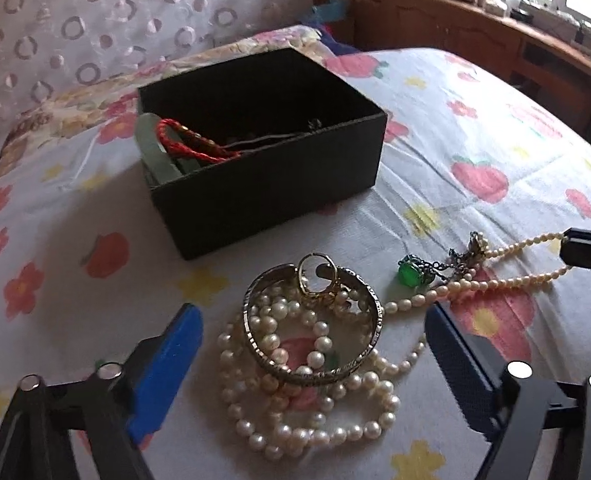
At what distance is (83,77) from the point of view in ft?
4.64

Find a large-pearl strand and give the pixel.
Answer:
[326, 403]

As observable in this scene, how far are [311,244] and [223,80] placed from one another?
0.15m

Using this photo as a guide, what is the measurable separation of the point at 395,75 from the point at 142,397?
1.209 ft

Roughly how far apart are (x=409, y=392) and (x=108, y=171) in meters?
0.26

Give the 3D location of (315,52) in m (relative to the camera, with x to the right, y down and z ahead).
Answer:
(0.065, -0.700, 1.032)

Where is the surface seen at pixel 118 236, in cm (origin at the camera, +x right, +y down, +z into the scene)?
(-11.6, -0.1, 18.4)

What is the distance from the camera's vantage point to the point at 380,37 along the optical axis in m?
1.47

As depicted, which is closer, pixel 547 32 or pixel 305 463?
pixel 305 463

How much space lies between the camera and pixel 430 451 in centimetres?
10.4

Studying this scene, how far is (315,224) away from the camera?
183 mm

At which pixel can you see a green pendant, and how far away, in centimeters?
[410, 272], 15.2 centimeters

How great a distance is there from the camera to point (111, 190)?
212mm

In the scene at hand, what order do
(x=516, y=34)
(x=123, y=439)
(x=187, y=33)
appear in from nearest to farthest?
(x=123, y=439)
(x=516, y=34)
(x=187, y=33)

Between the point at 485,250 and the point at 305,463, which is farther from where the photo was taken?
the point at 485,250

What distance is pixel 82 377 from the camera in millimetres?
127

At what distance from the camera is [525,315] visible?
13.7cm

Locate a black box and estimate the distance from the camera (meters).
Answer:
(265, 154), 0.139 meters

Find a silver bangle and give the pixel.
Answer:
(314, 324)

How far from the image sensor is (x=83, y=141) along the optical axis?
10.34 inches
